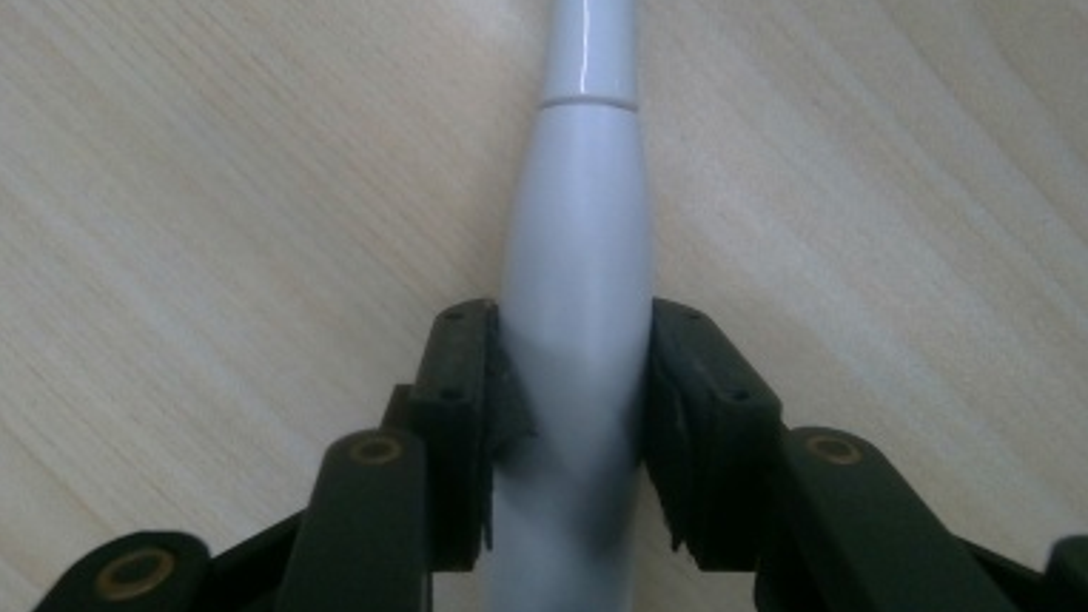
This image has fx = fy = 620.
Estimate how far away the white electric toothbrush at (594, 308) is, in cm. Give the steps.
True size ≈ 2.2 cm
Endpoints: (499, 304), (650, 311)
Size in the image = √((650 − 499)² + (311 − 304)²) = 151 px
Distance from the camera = focal length × true size ÷ size in the image = 620 × 2.2 ÷ 151 = 9.0 cm
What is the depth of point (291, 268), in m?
0.117
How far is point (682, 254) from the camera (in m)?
0.113
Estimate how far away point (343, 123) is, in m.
0.113
